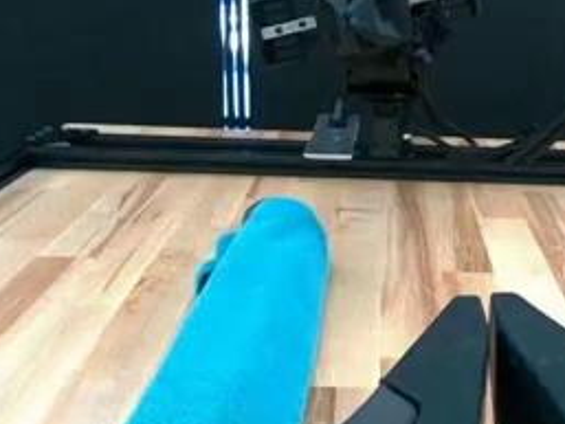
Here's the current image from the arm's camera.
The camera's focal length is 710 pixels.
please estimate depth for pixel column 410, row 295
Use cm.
49.9
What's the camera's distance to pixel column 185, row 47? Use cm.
126.8
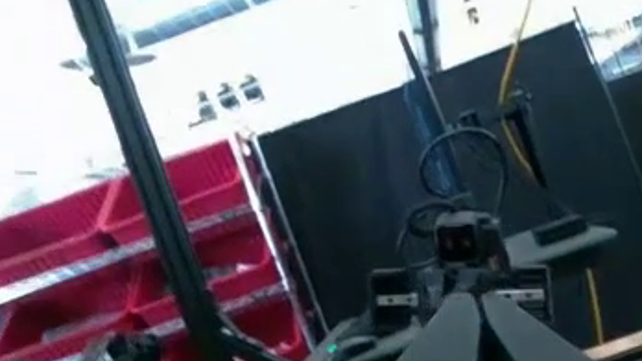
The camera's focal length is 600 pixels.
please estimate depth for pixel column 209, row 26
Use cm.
372.9
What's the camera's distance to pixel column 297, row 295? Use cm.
267.3
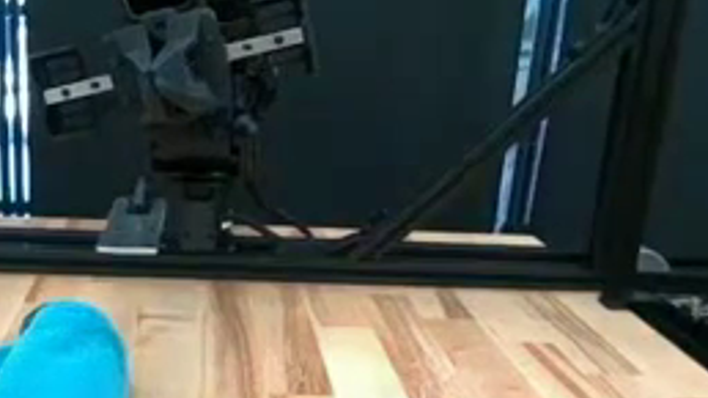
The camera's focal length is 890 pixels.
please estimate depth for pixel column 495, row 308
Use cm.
72.9
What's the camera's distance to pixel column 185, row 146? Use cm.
70.7
